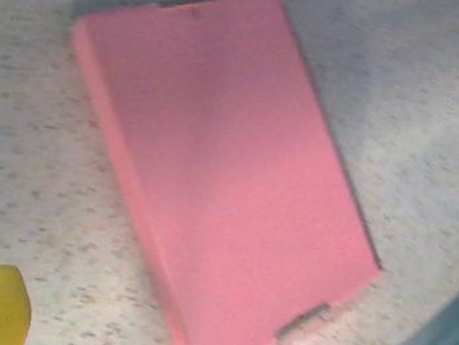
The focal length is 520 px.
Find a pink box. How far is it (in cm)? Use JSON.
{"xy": [244, 214], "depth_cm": 28.8}
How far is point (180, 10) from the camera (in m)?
0.301
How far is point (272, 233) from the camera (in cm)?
29.5
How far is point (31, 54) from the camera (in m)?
0.280
